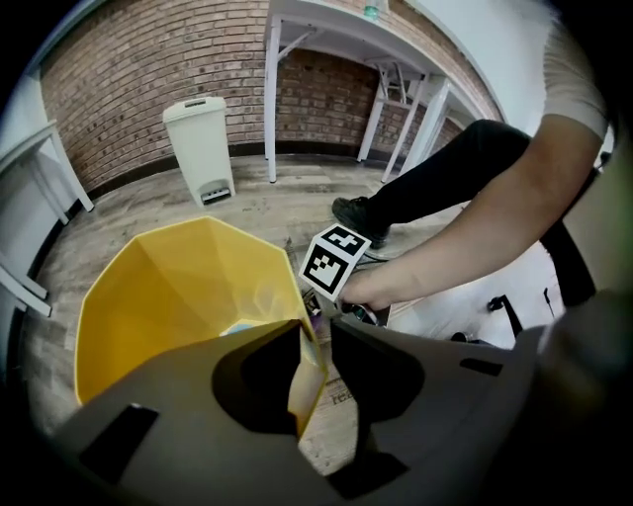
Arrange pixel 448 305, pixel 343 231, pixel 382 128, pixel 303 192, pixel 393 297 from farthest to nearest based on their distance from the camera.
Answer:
pixel 382 128, pixel 303 192, pixel 448 305, pixel 343 231, pixel 393 297

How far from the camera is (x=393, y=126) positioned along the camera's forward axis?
100.8 cm

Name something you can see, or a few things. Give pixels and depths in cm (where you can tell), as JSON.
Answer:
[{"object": "white pedal bin", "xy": [201, 148], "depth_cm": 36.9}, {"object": "brick wall", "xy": [129, 69]}]

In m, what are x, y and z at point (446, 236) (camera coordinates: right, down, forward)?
(0.153, -0.015, 0.142)

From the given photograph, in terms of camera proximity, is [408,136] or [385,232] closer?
[385,232]

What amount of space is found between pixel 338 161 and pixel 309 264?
1098mm

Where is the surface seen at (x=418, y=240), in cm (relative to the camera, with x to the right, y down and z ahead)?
(47.0, -4.0, 60.4)

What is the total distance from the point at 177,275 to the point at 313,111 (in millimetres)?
1214

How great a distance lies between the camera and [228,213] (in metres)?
0.54

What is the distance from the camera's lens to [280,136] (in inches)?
35.42

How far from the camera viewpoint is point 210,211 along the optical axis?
529mm

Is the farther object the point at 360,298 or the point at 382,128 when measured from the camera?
the point at 382,128

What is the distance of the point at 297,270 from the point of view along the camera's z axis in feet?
1.43

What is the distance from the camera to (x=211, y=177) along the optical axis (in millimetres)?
468

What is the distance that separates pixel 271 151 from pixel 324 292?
2.211ft

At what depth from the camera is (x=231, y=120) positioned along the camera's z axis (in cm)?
70.0

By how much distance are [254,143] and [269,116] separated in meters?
0.51

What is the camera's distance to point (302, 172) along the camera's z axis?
2.706ft
